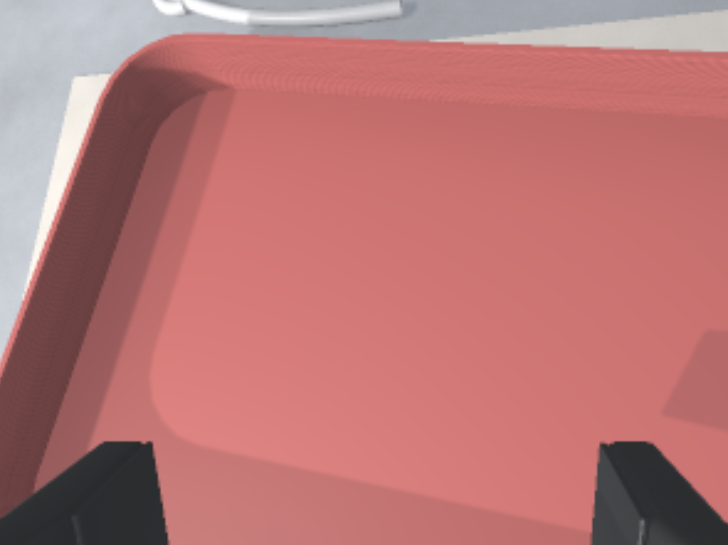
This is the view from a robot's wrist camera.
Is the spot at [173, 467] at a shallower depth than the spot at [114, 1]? yes
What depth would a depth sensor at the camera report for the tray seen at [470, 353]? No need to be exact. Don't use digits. twenty-one centimetres
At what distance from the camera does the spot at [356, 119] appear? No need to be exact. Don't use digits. twenty-six centimetres
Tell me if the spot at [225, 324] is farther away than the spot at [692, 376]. yes
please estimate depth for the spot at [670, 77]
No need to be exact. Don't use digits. twenty centimetres
